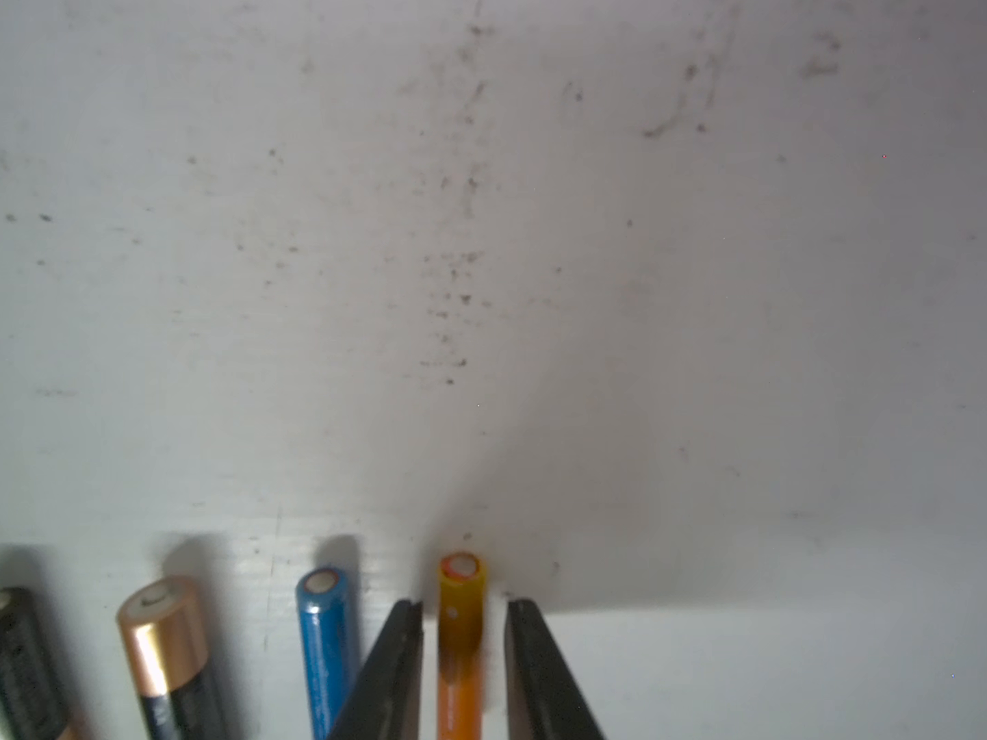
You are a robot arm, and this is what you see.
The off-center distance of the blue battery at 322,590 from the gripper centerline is 27 millimetres left.
